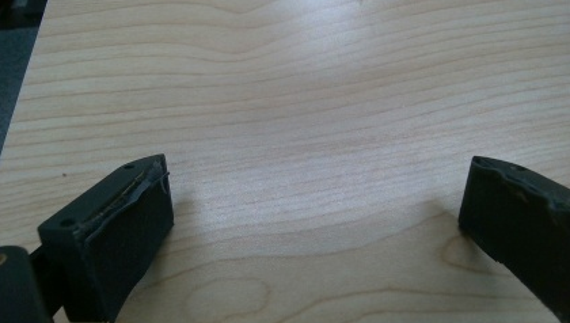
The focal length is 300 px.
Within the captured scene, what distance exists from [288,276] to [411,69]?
0.409 ft

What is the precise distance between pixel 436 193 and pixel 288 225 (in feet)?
0.222

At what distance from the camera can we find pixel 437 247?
12.2cm

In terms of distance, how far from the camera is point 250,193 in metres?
0.133

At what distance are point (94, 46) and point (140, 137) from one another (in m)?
0.073

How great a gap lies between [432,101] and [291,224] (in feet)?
0.318

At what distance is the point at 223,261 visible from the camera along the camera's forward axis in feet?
0.399

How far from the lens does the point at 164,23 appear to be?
7.02 inches

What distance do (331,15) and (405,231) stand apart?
131 millimetres

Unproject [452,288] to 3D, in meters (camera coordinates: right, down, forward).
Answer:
(0.066, 0.050, 0.116)

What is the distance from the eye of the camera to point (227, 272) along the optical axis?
120 millimetres

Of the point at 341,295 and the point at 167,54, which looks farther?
the point at 167,54

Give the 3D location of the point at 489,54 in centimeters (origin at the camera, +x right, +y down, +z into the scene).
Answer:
(11.4, -6.0, 16.3)

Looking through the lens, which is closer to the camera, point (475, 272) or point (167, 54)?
point (475, 272)

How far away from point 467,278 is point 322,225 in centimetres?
6.1

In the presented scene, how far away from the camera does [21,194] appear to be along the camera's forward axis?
13.5 centimetres

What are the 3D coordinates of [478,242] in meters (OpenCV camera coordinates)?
(0.064, 0.027, 0.097)

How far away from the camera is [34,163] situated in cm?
14.2

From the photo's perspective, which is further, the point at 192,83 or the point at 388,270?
the point at 192,83

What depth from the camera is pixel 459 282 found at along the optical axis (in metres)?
0.116

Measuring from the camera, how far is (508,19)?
6.84 inches
